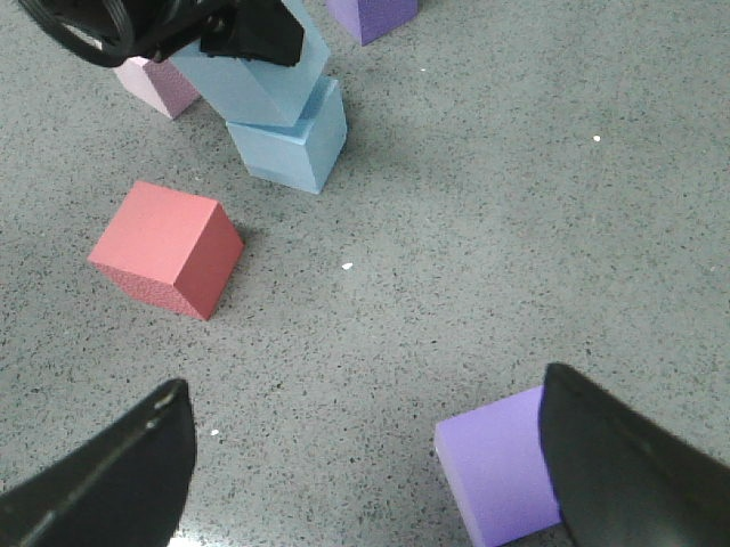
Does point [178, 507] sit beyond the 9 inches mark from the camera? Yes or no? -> No.
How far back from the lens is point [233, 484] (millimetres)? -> 334 millimetres.
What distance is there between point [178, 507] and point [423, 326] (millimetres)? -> 276 millimetres.
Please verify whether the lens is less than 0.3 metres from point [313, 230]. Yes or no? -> No.
